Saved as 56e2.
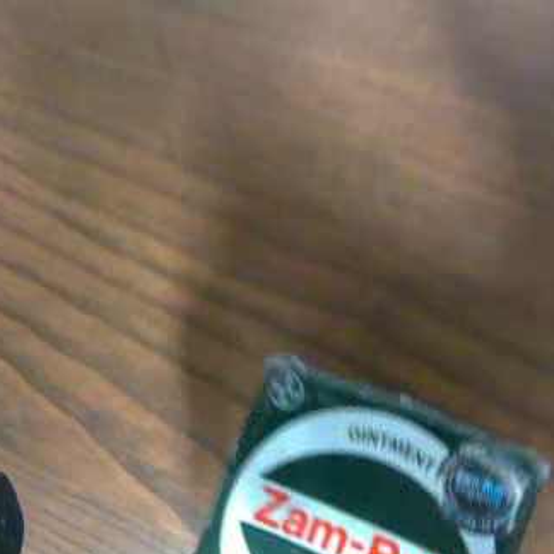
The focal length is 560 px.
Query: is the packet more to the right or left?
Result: right
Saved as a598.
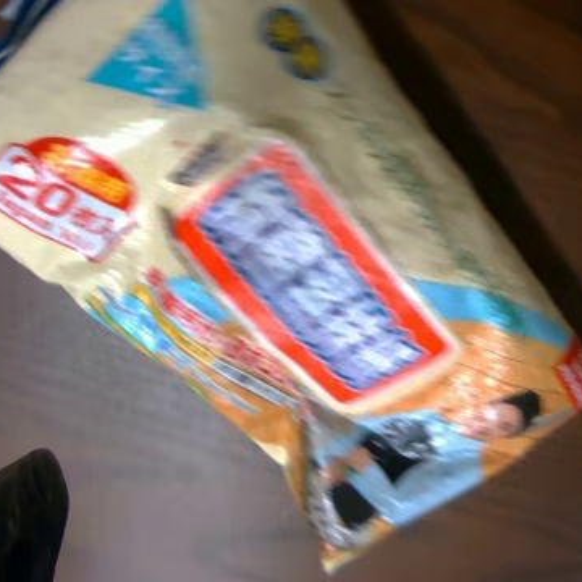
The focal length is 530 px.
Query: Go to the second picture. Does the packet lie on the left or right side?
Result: left
